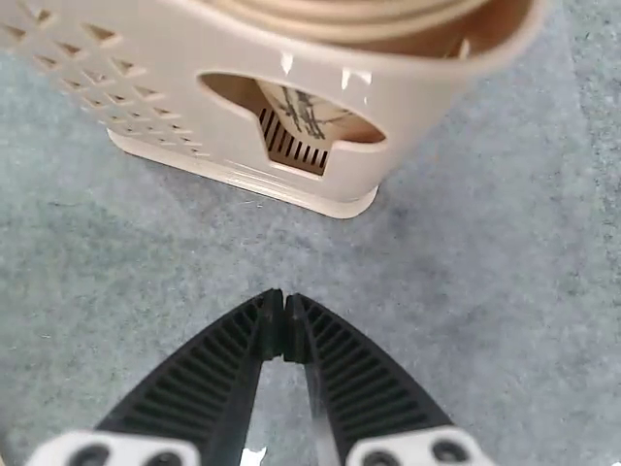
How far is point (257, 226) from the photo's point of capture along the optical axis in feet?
0.740

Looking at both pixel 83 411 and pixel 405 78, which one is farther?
pixel 83 411

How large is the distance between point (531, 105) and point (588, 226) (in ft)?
0.236

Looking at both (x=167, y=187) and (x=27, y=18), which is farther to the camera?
(x=167, y=187)

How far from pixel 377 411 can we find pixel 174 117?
0.377 feet

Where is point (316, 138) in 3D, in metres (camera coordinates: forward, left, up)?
(0.142, 0.001, 0.031)

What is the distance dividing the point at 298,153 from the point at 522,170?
13.6 centimetres

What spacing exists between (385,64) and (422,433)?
0.065 metres

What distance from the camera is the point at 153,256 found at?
221mm

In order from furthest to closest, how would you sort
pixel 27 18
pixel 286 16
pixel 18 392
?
pixel 18 392, pixel 27 18, pixel 286 16

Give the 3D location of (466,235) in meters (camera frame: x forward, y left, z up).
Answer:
(0.229, -0.077, -0.001)

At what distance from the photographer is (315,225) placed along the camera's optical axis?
227 millimetres

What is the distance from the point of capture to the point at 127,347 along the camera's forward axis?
0.216 m

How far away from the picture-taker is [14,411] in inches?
8.25

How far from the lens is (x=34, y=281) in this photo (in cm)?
21.7

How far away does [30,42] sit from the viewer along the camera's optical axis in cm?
12.0

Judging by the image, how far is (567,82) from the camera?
24.2 cm

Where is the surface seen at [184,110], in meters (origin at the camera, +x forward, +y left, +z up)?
(0.137, 0.042, 0.038)

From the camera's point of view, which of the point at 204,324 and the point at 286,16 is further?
the point at 204,324

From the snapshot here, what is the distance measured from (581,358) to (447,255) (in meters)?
0.085

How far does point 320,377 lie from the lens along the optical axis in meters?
0.096

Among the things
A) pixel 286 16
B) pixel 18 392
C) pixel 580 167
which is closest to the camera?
pixel 286 16

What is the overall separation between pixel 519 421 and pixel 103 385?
0.674 feet
